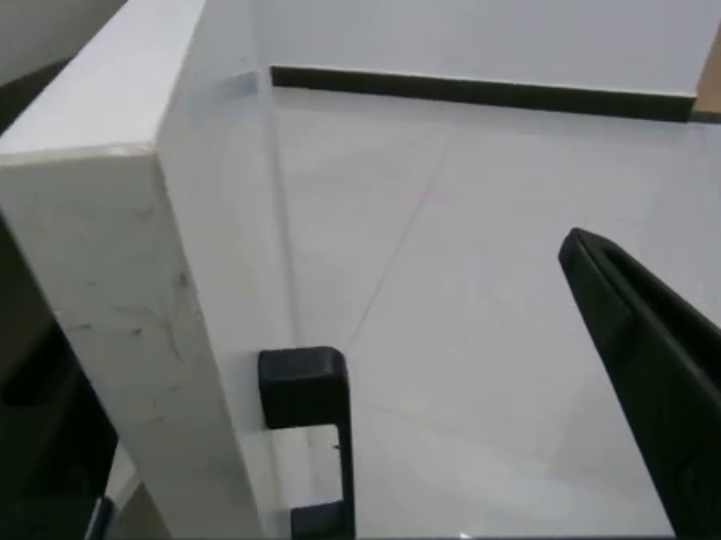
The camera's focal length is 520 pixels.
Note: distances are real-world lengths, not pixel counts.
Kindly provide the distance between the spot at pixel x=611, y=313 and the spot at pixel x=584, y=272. 14 mm
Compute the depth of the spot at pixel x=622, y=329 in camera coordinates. 97 mm
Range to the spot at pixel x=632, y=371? 96 mm
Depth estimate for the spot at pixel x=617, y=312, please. 99 mm
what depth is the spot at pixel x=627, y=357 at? 97 mm
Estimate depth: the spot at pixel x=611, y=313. 101 mm
